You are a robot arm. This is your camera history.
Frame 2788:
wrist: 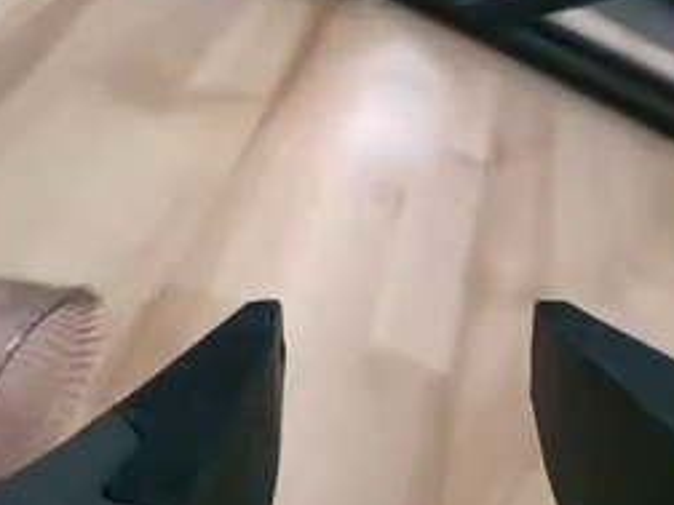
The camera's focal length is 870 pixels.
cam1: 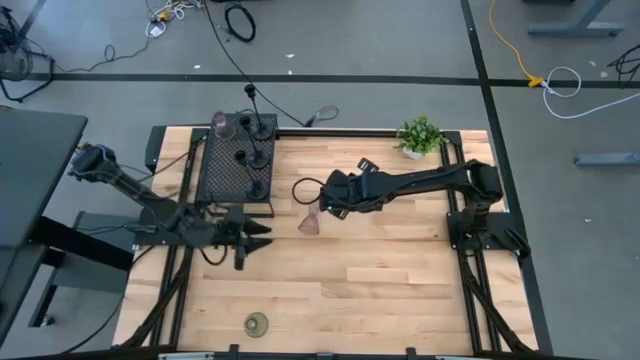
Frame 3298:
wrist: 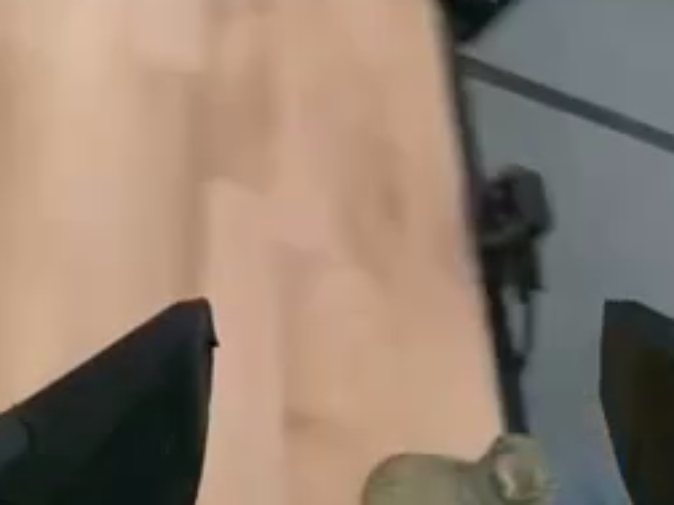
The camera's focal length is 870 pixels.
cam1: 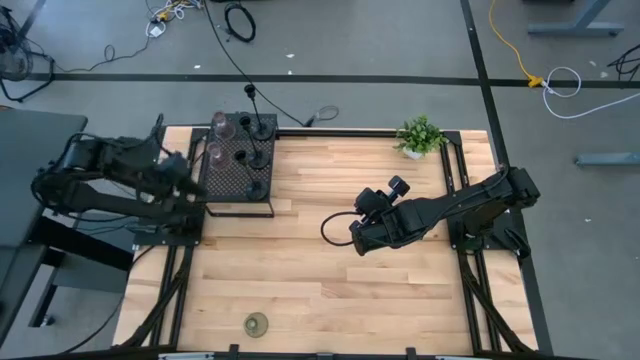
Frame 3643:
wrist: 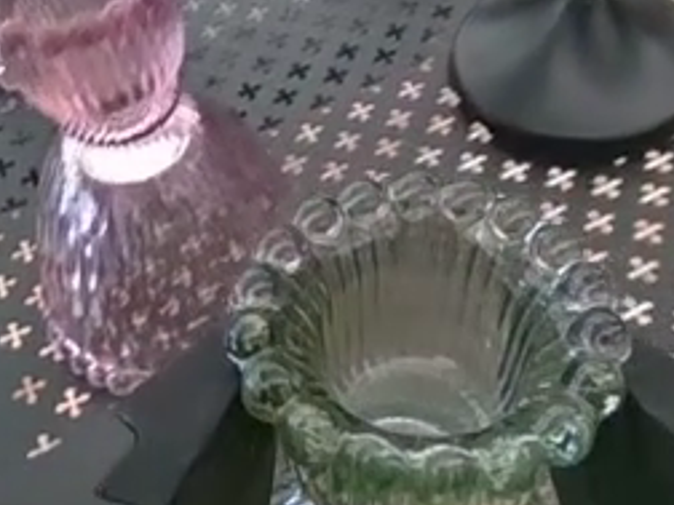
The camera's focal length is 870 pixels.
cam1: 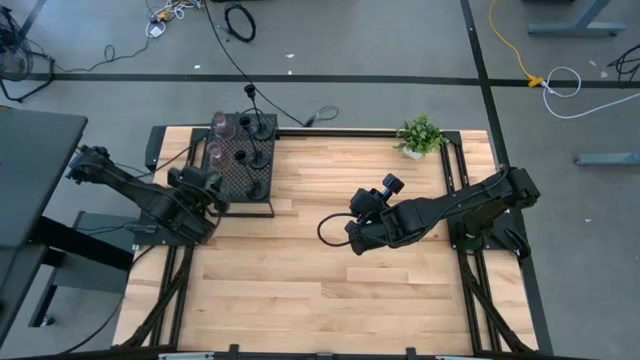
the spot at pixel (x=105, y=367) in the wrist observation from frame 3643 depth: 19.2 centimetres.
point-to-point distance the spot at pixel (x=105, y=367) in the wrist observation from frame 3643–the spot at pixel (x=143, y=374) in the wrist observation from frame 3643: 0.9 centimetres.
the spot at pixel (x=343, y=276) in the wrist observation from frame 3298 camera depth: 53.0 centimetres.
